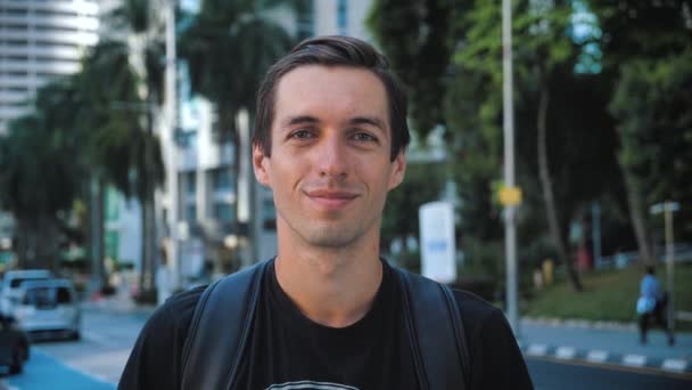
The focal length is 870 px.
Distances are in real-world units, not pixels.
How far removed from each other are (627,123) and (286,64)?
2600cm

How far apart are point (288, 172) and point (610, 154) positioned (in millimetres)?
29455

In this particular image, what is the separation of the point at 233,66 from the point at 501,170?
48.6ft

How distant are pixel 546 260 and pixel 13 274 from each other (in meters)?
21.8

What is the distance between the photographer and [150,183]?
41000 millimetres

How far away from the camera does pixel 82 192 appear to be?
208 feet

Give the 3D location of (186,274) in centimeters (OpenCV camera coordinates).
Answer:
(-723, 358, 3934)

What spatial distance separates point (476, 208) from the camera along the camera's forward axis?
1636 inches

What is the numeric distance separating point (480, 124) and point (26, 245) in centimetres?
5667

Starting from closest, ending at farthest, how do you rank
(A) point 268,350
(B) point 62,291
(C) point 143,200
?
1. (A) point 268,350
2. (B) point 62,291
3. (C) point 143,200

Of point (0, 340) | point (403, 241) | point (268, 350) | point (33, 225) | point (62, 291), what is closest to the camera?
point (268, 350)

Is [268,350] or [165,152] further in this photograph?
[165,152]

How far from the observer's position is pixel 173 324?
194 cm

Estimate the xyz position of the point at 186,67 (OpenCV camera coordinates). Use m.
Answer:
(-7.55, -5.99, 41.06)

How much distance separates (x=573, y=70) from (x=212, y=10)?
20241mm

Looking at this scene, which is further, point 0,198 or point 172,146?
point 0,198

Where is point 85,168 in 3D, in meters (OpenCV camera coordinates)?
(-15.96, -1.64, 53.41)

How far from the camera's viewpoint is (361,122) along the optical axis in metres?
2.03

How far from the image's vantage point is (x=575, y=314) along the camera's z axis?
971 inches

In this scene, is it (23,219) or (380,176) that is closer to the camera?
(380,176)

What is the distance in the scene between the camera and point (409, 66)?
87.4 ft

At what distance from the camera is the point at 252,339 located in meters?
1.94

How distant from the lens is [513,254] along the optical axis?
19484 millimetres
